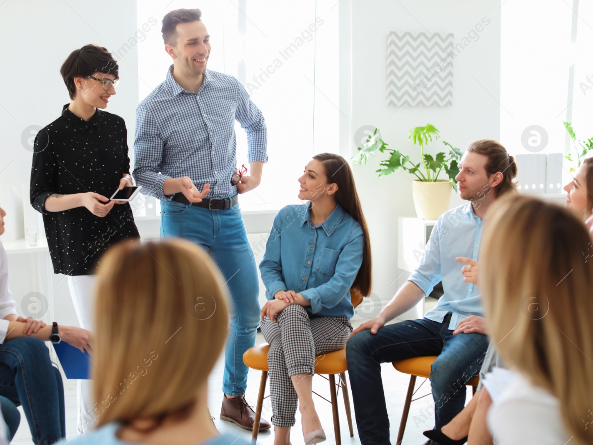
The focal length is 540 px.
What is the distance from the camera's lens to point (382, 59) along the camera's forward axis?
434 cm

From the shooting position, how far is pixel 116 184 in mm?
2314

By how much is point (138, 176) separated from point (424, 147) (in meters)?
2.68

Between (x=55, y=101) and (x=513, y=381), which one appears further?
(x=55, y=101)

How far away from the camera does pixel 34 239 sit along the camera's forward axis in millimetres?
3177

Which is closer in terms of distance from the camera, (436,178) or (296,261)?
(296,261)

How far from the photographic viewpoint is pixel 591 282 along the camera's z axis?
38.2 inches

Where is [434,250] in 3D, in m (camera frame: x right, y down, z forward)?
(0.61, 0.12, 2.42)

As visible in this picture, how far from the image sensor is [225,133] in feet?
8.55

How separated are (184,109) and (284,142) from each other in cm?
190

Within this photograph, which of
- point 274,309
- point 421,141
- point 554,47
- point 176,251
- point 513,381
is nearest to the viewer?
point 176,251

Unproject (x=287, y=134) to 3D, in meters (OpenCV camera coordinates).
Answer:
(-0.07, -0.71, 4.37)

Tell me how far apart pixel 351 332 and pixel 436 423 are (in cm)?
53

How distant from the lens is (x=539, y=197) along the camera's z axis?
1.11 m

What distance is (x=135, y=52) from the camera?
3663 mm

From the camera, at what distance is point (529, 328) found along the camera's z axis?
98 cm

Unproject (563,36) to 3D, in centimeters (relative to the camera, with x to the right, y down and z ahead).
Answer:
(250, -174, 513)

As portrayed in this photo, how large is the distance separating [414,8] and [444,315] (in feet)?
9.83

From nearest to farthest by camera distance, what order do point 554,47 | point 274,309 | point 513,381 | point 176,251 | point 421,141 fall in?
point 176,251 → point 513,381 → point 274,309 → point 421,141 → point 554,47

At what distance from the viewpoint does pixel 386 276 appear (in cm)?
450

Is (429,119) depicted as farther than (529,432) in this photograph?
Yes

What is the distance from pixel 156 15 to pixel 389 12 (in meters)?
1.81

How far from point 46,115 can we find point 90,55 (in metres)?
1.56
